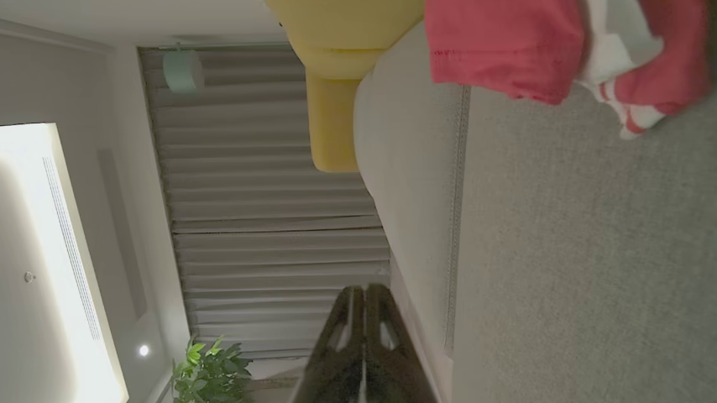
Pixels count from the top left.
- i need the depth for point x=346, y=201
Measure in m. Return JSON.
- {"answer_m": 3.85}
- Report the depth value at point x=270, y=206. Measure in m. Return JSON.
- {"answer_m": 3.84}
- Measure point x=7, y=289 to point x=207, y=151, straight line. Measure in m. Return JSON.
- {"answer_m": 1.84}
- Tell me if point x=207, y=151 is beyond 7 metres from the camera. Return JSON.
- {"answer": false}
